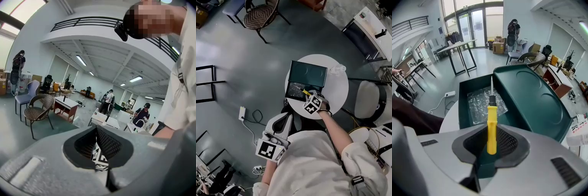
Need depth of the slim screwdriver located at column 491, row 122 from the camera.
Roughly 3.7 inches.
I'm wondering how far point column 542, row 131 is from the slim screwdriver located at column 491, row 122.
Roughly 4.1 inches.
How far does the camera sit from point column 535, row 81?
Roughly 5.7 inches.
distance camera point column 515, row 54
Roughly 43.6 inches.
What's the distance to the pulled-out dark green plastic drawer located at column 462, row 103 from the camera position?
Roughly 6.2 inches.
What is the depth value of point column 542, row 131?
Roughly 3.1 inches.
